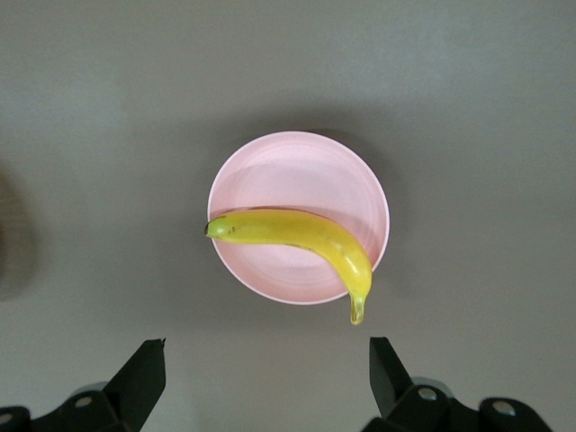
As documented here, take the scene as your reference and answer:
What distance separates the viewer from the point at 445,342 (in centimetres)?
41.9

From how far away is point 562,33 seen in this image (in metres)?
0.300

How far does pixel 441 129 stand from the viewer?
34.2 centimetres

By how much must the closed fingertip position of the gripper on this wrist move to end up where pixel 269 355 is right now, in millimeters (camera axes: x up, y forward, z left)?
(-129, 310, 17)

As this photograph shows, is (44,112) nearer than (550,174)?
No

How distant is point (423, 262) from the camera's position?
1.283ft

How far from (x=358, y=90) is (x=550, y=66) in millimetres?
169

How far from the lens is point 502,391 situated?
0.428 m

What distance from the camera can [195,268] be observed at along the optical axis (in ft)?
1.470

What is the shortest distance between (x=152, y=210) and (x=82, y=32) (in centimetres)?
20.7

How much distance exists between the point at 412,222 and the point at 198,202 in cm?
24.7

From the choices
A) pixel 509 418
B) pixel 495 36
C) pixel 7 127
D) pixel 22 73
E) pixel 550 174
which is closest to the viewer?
pixel 509 418

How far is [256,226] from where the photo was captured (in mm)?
366

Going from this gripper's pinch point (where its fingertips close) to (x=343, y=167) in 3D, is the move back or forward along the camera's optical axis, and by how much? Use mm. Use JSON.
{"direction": "forward", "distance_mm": 197}

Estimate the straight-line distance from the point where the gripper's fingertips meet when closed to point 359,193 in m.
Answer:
0.236

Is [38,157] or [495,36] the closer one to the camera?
[495,36]

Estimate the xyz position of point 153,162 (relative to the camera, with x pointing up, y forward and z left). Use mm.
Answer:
(65, 409, 161)

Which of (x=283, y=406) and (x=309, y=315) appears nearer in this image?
(x=309, y=315)

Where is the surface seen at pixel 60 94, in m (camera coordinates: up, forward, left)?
(0.144, 0.401, 0.267)

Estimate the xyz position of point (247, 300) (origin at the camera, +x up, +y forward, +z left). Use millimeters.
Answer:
(-107, 450, 56)

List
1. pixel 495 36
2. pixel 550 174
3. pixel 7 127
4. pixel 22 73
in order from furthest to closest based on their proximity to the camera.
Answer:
pixel 7 127 → pixel 22 73 → pixel 550 174 → pixel 495 36

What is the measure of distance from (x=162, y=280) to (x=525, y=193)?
43.7 cm

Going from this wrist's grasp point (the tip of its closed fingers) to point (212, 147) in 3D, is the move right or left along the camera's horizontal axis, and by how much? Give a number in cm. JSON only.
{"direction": "left", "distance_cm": 7.6}

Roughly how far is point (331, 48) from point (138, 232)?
1.043ft

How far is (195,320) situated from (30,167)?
0.956ft

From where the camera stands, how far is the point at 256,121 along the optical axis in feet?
1.220

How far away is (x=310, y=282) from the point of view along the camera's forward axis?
411mm
